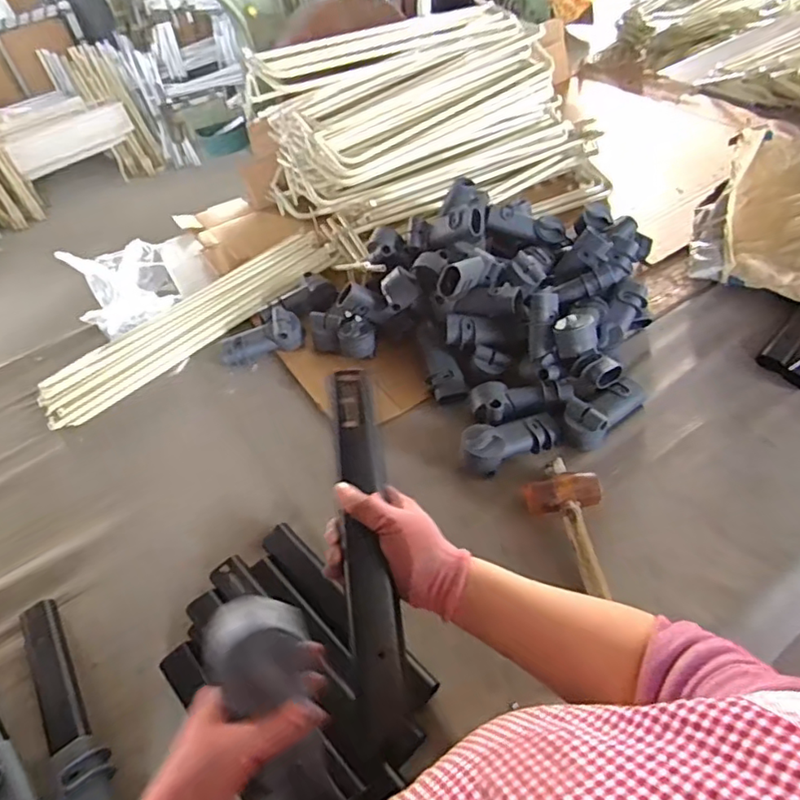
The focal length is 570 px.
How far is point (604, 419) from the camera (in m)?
0.892
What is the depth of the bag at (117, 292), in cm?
120.0
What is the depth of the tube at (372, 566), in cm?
52.1
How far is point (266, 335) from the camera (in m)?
1.080
